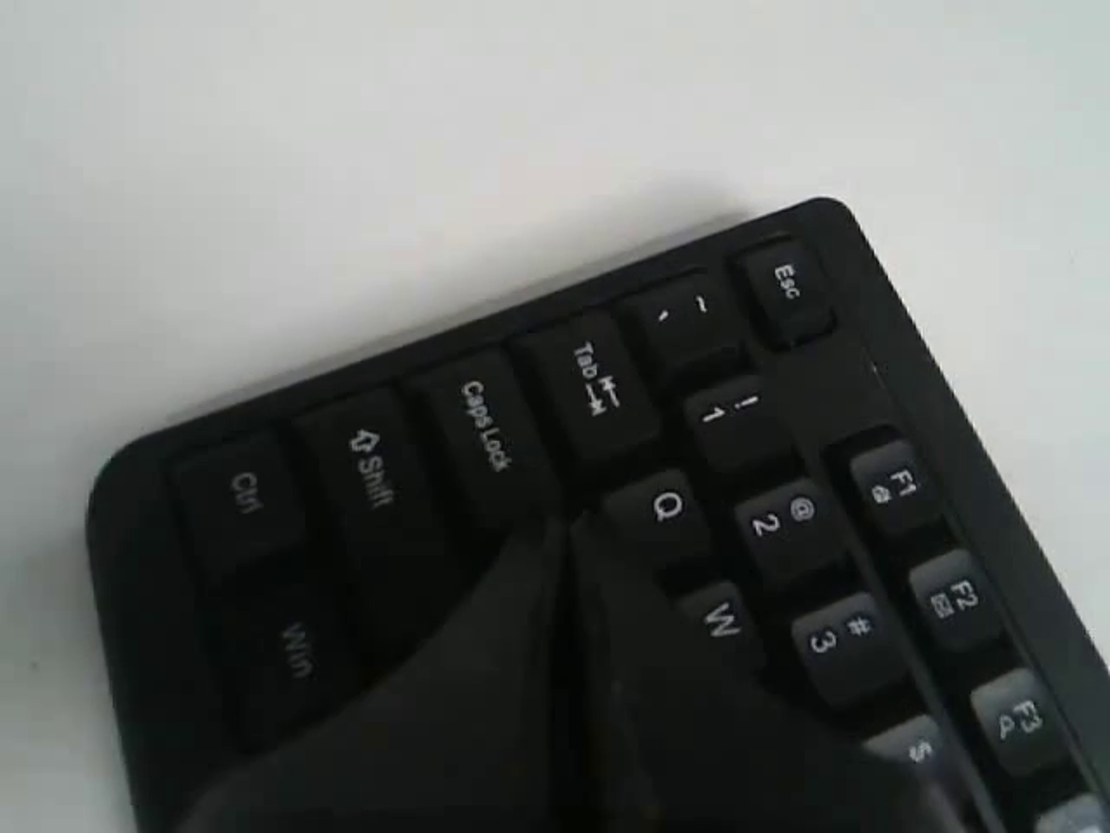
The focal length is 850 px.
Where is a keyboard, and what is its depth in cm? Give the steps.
Position in the image: (734, 394)
Opposite edges: (89, 516), (1018, 516)
Apparent span = 1018 - 89 = 929 px
Real span ≈ 14.6 cm
Distance = focal length * real span / apparent span = 850 * 14.6 / 929 = 13.4 cm
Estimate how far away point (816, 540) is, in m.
0.13
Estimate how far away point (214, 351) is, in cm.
15.3
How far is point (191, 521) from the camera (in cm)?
13.0
